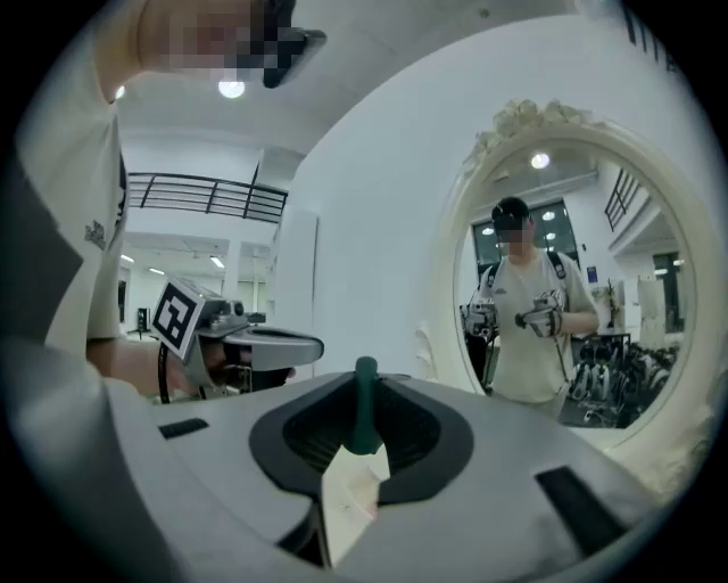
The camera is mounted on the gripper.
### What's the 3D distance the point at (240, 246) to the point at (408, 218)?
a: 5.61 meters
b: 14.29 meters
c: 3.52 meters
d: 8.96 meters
c

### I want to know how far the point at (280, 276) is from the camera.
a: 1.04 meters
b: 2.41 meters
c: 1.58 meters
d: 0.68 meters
a

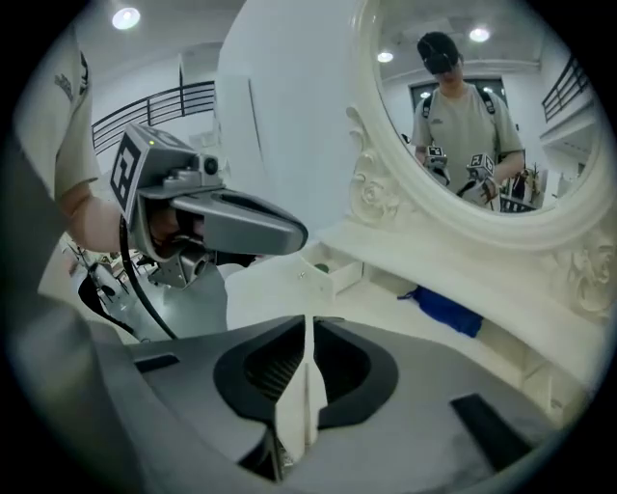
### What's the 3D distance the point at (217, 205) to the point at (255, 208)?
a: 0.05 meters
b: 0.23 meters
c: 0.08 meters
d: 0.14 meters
a

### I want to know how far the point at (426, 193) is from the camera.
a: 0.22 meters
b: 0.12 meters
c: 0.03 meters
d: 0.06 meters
a

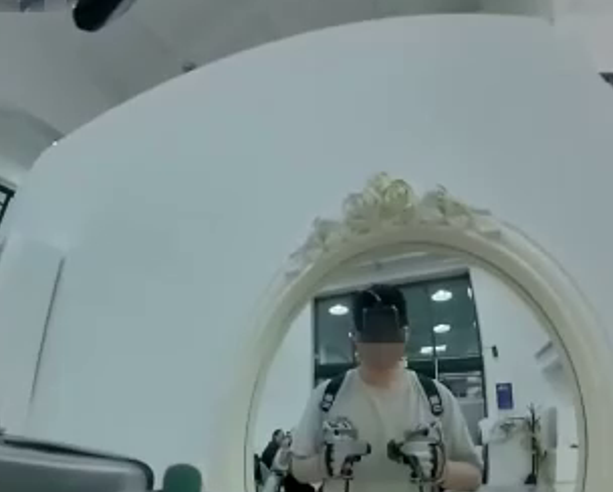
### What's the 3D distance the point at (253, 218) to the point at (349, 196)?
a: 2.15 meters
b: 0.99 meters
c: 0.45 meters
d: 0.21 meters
d

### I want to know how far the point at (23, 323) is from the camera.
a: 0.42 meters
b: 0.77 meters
b

